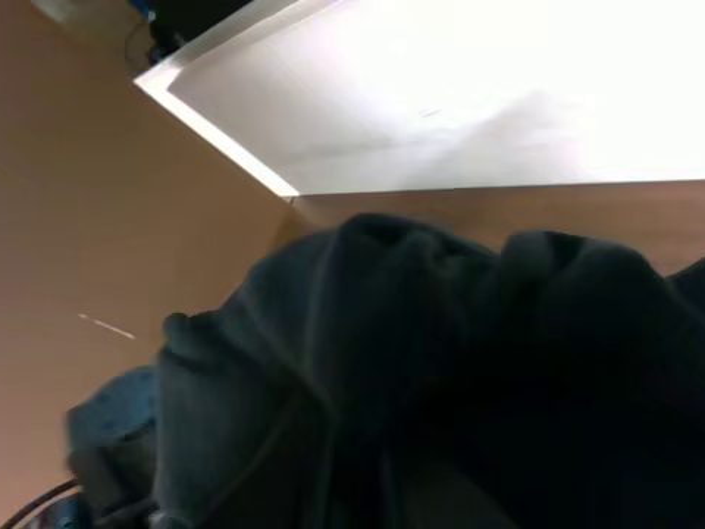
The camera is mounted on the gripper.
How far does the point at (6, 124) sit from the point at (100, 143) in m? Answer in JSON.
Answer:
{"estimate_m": 0.13}
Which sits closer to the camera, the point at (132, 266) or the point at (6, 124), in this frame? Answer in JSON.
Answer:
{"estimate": "point at (6, 124)"}
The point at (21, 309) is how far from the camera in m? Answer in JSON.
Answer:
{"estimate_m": 0.75}
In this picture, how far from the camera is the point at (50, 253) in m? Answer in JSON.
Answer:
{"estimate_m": 0.76}
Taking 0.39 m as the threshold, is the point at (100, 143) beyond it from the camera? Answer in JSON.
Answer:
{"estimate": true}
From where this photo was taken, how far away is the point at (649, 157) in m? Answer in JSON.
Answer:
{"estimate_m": 0.54}
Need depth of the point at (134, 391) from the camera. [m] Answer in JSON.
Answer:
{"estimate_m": 0.29}
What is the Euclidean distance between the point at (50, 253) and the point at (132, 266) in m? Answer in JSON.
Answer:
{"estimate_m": 0.13}
